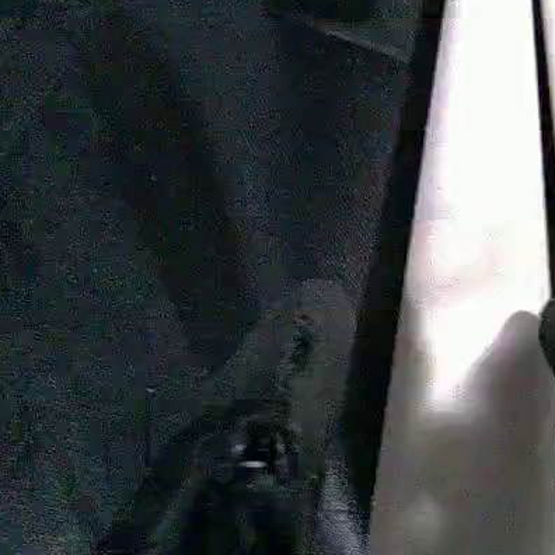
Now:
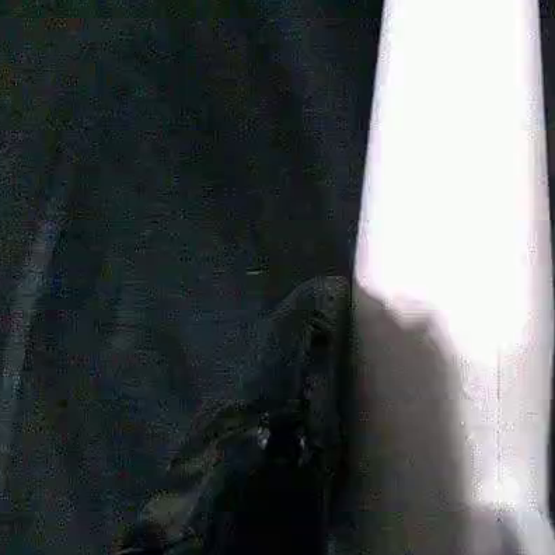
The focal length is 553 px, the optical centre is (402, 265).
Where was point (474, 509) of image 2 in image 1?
out of view
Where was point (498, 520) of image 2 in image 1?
out of view
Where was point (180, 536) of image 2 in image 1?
on the gripper
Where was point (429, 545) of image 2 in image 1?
out of view
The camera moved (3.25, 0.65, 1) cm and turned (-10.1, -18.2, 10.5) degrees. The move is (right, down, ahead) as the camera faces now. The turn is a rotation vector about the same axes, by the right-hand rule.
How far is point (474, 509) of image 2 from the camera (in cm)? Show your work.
Match in image 1: out of view, so can't triangulate
Depth ~ 7.7 cm
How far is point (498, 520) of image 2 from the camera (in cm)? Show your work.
Match in image 1: out of view, so can't triangulate
Depth ~ 7.6 cm
